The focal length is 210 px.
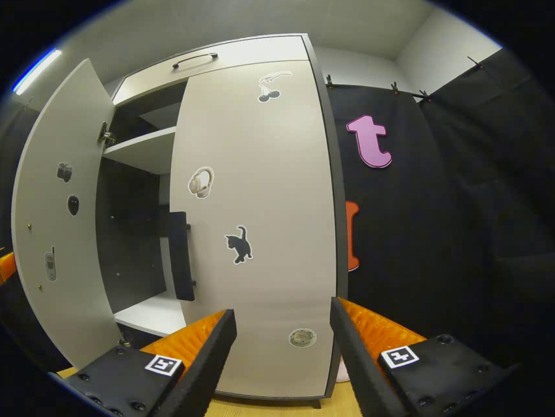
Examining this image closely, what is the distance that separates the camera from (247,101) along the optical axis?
30.6cm

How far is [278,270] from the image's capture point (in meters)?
0.28

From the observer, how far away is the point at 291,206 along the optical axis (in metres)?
0.28

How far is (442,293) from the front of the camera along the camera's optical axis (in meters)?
0.57

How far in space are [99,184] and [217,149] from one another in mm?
316

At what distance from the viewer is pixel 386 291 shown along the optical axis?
63.9 centimetres

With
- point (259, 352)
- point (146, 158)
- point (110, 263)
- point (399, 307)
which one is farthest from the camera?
point (399, 307)

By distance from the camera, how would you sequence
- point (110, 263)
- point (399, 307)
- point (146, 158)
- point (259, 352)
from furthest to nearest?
1. point (399, 307)
2. point (146, 158)
3. point (110, 263)
4. point (259, 352)

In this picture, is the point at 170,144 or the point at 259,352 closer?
the point at 259,352

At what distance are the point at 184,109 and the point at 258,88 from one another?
142 mm

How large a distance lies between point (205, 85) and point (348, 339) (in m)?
0.46

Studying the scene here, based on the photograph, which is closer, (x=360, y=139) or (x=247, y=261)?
(x=247, y=261)

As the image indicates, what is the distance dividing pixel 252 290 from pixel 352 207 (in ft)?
1.80

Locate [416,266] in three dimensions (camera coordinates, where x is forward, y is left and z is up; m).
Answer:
(0.625, -0.526, -0.237)

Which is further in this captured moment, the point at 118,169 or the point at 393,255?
the point at 393,255

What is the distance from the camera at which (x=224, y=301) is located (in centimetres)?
28.0

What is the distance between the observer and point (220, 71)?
1.064 ft

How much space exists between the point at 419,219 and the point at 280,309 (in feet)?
2.17

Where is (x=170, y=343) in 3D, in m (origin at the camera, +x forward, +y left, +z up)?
(0.080, 0.059, -0.083)

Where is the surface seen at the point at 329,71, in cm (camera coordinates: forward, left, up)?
(108.0, -34.8, 104.5)

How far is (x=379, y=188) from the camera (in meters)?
0.70

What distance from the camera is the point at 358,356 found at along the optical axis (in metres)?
0.07

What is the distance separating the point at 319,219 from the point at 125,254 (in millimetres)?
487
